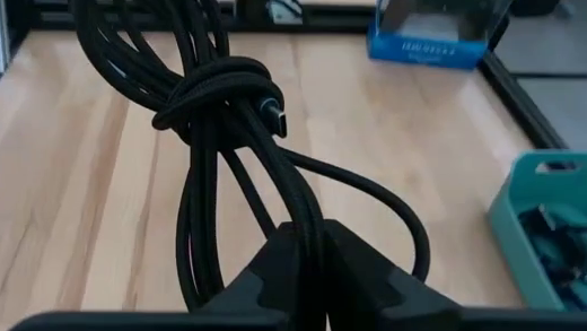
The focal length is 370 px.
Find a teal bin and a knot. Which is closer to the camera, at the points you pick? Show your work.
Teal bin: pixel (584, 189), depth ≈ 38.8 cm
Knot: pixel (229, 80), depth ≈ 10.6 cm
Comparison: 10.6 < 38.8
Closer to the camera: knot
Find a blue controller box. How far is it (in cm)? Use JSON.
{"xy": [443, 6], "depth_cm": 50.9}
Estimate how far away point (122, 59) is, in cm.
11.4
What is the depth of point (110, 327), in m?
0.035
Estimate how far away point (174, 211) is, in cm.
38.2
